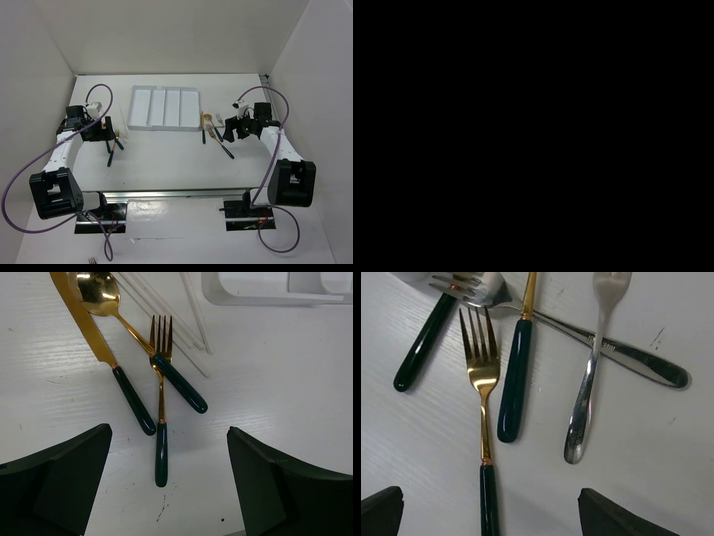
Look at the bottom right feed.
Right now, the teal handle at pixel (513, 374) is 102 millimetres from the gripper tips.
The Euclidean distance from the gripper fingertips to the silver fork at pixel (593, 365) is 120 millimetres.
